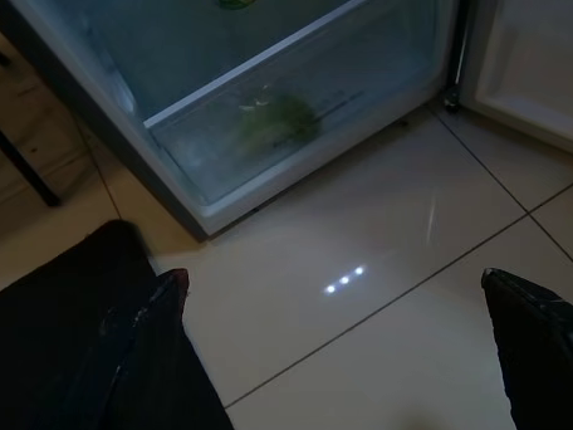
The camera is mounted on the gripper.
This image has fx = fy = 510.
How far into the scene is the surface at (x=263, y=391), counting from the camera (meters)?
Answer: About 0.636 m.
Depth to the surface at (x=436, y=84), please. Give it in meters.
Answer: About 0.714 m.
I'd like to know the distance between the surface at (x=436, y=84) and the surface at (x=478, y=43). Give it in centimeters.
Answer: About 13.8 cm.
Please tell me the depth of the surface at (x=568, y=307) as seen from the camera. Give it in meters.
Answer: About 0.082 m.
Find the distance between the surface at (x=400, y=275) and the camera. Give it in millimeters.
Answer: About 664 mm.
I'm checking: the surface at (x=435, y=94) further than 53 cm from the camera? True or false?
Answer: True.
